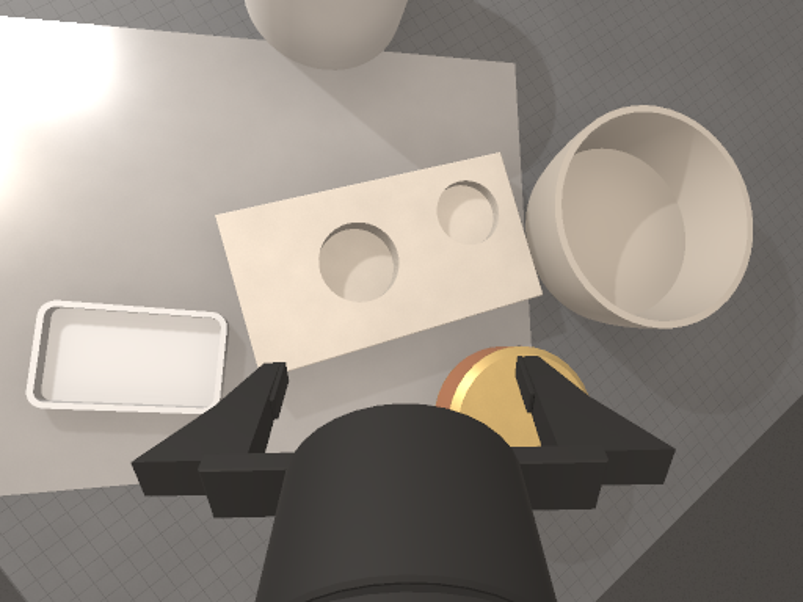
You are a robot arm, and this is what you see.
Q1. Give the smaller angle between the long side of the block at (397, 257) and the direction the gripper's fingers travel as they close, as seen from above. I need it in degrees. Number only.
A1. 15

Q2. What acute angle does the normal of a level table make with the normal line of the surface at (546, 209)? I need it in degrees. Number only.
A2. 87

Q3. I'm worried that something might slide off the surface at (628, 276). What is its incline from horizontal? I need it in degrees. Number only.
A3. 0

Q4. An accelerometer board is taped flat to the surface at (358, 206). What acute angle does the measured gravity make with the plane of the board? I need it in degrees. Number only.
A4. 90

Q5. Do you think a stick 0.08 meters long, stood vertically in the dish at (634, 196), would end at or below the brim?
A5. nope

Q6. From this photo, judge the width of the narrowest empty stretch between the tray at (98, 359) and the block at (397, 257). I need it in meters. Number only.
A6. 0.01

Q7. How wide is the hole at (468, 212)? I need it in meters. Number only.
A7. 0.04

